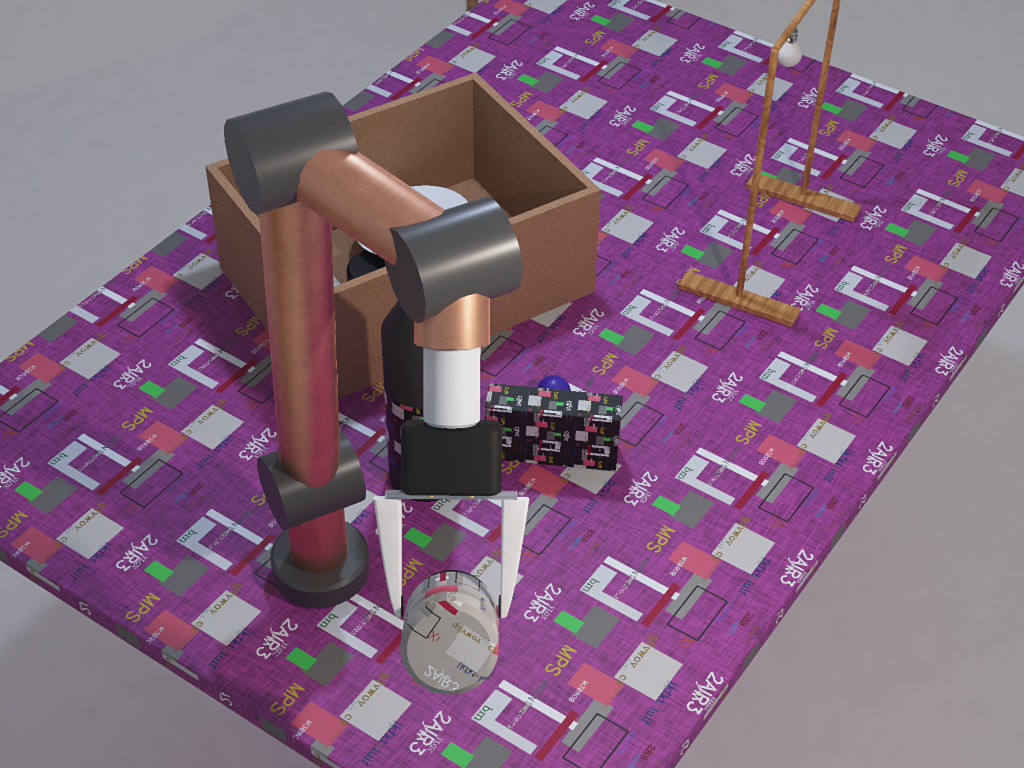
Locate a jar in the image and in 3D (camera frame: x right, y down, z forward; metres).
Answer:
[450,633], at (-0.051, 0.207, 1.372)

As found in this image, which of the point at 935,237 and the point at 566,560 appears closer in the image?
the point at 566,560

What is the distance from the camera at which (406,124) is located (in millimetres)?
2218

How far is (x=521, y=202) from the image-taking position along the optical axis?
2247 mm

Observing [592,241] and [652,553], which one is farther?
[592,241]

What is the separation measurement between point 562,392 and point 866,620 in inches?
42.61

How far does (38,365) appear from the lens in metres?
2.073

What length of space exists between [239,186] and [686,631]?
71.7 centimetres

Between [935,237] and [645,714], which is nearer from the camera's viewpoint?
[645,714]

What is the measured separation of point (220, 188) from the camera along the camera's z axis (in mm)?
2069

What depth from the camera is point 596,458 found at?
194.5 centimetres

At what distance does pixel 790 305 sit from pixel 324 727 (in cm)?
84.8

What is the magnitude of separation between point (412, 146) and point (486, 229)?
933 millimetres

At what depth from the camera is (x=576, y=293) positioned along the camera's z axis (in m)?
2.166

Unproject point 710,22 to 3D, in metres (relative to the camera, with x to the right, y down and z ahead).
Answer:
(0.318, -0.579, 2.650)

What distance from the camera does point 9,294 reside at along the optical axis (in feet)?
10.948

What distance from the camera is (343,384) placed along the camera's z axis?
2.026 metres

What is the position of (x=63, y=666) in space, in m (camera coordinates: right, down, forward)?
(-0.730, 0.460, 2.696)
